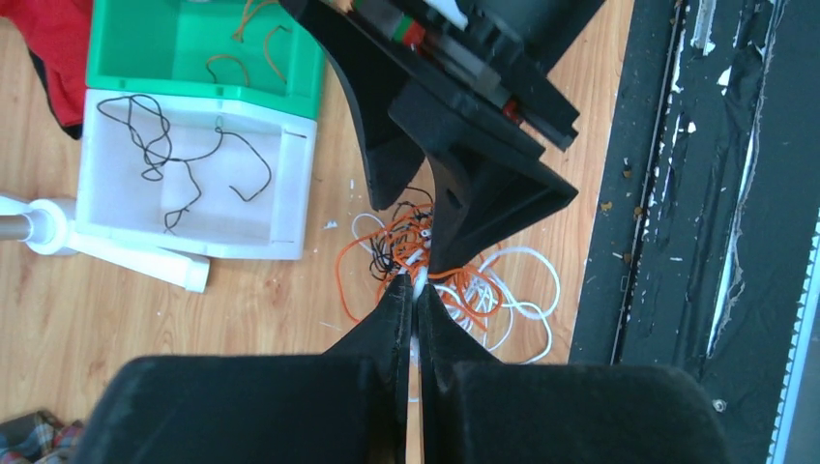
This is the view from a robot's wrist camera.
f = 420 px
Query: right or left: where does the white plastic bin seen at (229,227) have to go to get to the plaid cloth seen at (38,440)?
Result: left
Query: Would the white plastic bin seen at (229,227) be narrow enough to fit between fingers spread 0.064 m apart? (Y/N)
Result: N
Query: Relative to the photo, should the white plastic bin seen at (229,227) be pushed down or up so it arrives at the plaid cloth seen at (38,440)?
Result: down
